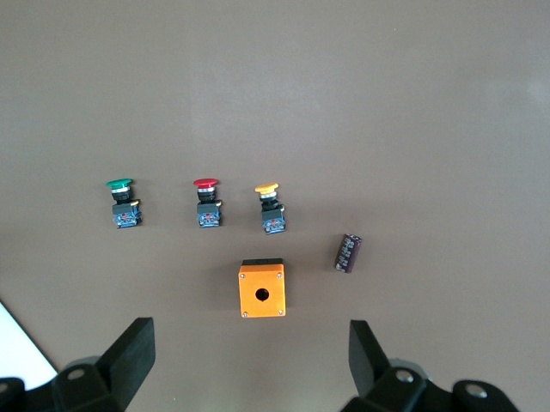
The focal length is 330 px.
Operator: If the red-capped button at pixel (203, 184) marks the destination, how far should the orange box at pixel (260, 275) travel left/right, up/down and forward/back as the camera sees it?
(A) 9.3cm left; 14.4cm down; 1.1cm forward
(B) 9.3cm left; 14.4cm up; 1.1cm forward
(C) 9.3cm right; 14.4cm up; 1.1cm forward
(D) 9.3cm right; 14.4cm down; 1.1cm forward
Robot: B
Operator: Check this for me: is the orange box at pixel (260, 275) narrower than 3cm?
(A) No
(B) Yes
Robot: A
